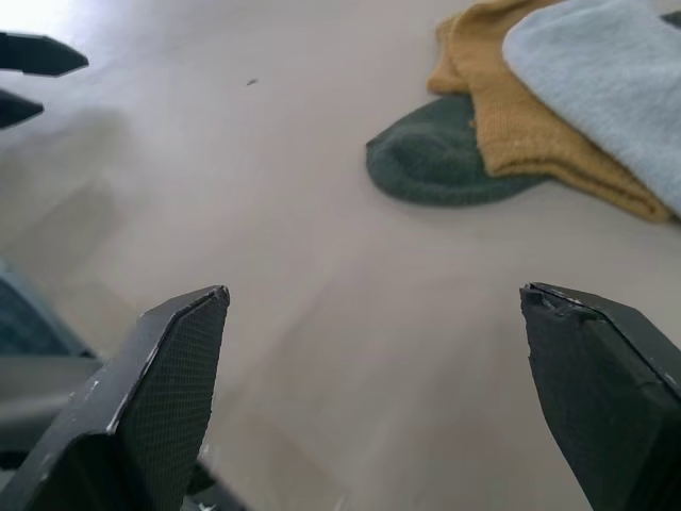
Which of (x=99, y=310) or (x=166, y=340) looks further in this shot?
(x=99, y=310)

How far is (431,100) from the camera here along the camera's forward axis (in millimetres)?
250

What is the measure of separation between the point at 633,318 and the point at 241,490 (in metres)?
0.118

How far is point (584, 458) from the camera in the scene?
72 mm

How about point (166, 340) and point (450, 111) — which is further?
point (450, 111)

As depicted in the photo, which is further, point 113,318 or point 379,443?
point 113,318

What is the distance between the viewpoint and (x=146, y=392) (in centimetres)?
6.1

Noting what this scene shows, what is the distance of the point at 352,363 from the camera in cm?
14.8

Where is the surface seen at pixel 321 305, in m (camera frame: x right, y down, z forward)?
(-0.005, 0.020, 0.167)

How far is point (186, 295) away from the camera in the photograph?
9.2 cm

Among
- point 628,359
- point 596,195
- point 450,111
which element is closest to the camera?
point 628,359

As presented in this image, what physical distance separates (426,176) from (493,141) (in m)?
0.033

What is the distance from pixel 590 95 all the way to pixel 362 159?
0.107 metres

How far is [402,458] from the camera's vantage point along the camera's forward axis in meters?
0.121

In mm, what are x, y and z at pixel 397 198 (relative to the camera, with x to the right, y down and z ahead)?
(30, -26, 197)

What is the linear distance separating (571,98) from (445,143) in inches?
2.24

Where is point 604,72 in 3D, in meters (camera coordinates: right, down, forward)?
(0.120, -0.081, 0.184)

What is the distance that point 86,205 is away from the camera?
0.247 m

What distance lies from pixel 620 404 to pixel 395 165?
0.154 m

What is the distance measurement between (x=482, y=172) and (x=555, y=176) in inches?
1.19

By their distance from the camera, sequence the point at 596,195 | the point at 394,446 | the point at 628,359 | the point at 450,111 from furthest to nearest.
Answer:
the point at 450,111 > the point at 596,195 > the point at 394,446 > the point at 628,359

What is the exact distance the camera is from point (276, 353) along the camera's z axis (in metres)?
0.157

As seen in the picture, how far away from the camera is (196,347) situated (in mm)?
81
